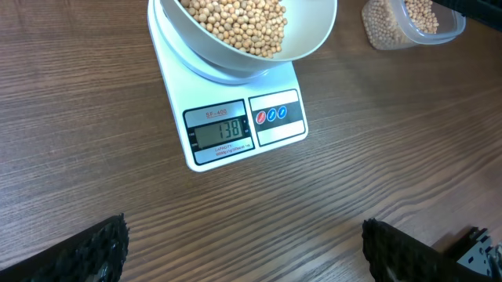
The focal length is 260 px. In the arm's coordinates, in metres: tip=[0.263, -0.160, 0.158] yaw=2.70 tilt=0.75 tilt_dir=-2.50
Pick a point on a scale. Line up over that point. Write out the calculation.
Scale: at (238, 108)
Spot straight below the gripper: (180, 205)
Gap right in the image ≈ 0.050 m
Gap up in the image ≈ 0.100 m
Image right, in the arm's axes = (cos(yaw), sin(yaw)) = (cos(2.70), sin(2.70)) = (-0.904, 0.427)
Image up, in the arm's axes = (-sin(yaw), cos(yaw)) = (-0.427, -0.904)
Move = gap right * image right + gap up * image up = 0.050 * (-0.904, 0.427) + 0.100 * (-0.427, -0.904) = (-0.088, -0.069) m
Goal = tip + move = (0.263, -0.160) + (-0.088, -0.069) = (0.175, -0.229) m
Length of the move = sqrt((-0.088)^2 + (-0.069)^2) = 0.112 m
Lined up already (within 0.02 m)? 0.112 >= 0.02, so no
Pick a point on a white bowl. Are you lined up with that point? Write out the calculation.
White bowl: at (311, 14)
Spot straight below the gripper: (180, 205)
Gap right in the image ≈ 0.106 m
Gap up in the image ≈ 0.192 m
Image right, in the arm's axes = (cos(yaw), sin(yaw)) = (cos(2.70), sin(2.70)) = (-0.904, 0.427)
Image up, in the arm's axes = (-sin(yaw), cos(yaw)) = (-0.427, -0.904)
Move = gap right * image right + gap up * image up = 0.106 * (-0.904, 0.427) + 0.192 * (-0.427, -0.904) = (-0.178, -0.128) m
Goal = tip + move = (0.263, -0.160) + (-0.178, -0.128) = (0.085, -0.288) m
Length of the move = sqrt((-0.178)^2 + (-0.128)^2) = 0.219 m
Lined up (within 0.02 m)? 0.219 >= 0.02, so no
